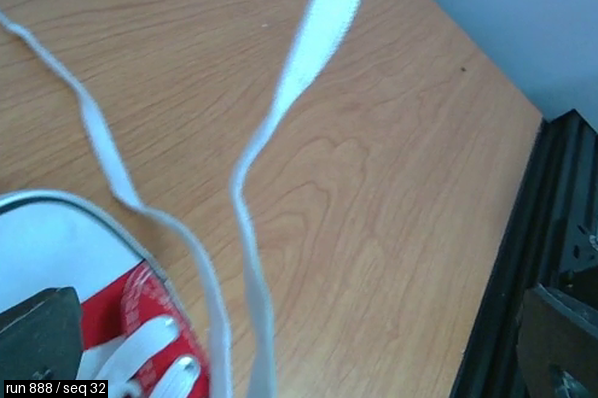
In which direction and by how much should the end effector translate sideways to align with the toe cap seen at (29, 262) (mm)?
left by 89 millimetres

